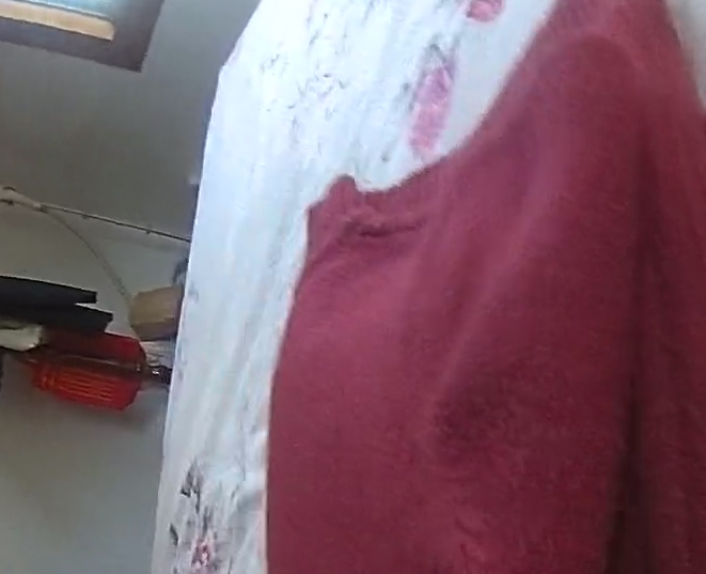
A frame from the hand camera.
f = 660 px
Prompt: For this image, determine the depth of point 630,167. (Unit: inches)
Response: 5.3 inches

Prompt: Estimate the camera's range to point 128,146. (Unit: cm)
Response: 261.3 centimetres

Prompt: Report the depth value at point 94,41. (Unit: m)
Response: 2.138 metres

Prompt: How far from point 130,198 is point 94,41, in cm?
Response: 86.8 centimetres

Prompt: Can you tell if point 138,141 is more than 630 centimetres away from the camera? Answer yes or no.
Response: No

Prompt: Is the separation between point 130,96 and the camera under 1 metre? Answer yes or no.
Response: No

